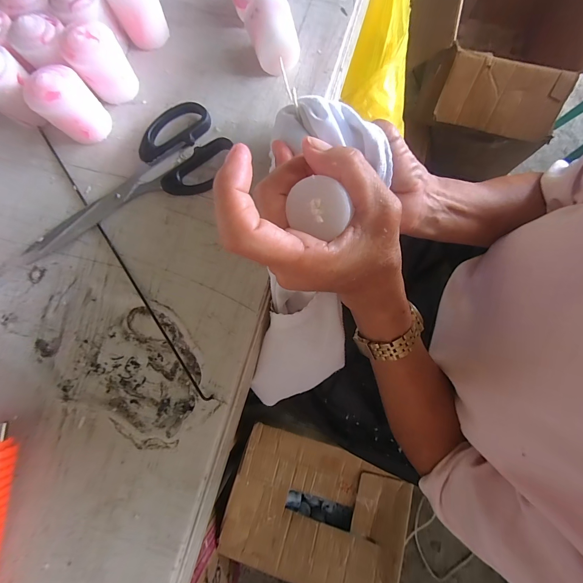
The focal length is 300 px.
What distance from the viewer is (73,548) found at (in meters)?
0.197

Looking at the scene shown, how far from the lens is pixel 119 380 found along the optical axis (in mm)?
217

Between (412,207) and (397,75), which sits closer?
(412,207)

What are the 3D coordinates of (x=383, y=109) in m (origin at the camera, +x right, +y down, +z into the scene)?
(0.121, -0.237, 0.372)

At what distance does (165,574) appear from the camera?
7.68 inches

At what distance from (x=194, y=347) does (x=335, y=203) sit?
0.143 m

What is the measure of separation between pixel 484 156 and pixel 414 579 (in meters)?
1.209

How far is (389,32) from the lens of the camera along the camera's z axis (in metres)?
0.357

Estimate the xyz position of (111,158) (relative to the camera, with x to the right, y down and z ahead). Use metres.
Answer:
(-0.144, -0.107, 0.239)

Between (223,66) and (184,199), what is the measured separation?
0.413ft

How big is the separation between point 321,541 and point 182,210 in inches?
33.62

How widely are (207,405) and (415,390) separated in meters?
0.154

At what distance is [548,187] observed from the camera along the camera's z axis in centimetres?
25.2

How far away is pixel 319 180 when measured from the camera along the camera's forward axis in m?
0.146

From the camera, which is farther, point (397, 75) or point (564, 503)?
point (397, 75)

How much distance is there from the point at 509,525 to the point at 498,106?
75.8 cm

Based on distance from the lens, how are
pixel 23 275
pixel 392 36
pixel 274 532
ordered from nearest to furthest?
pixel 23 275, pixel 392 36, pixel 274 532

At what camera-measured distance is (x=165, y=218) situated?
0.754 ft

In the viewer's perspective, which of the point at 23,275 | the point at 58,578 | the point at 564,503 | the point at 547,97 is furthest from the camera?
the point at 547,97

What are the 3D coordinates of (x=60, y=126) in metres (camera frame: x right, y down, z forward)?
(-0.171, -0.124, 0.222)

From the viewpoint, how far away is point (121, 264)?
0.742 ft

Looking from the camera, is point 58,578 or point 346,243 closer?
point 346,243

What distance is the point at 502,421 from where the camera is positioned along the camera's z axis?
170 mm
